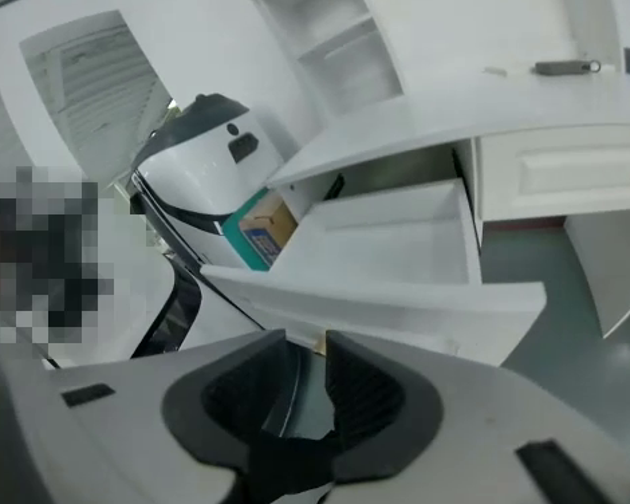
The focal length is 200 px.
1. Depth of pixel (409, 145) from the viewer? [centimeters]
25.1 centimeters.
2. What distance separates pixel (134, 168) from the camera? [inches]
22.3 inches.
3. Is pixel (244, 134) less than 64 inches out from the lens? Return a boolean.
True
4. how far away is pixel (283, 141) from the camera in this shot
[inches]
38.5 inches.
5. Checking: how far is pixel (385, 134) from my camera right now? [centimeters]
30.7 centimeters.
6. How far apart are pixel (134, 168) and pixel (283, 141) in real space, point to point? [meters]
0.728 meters.
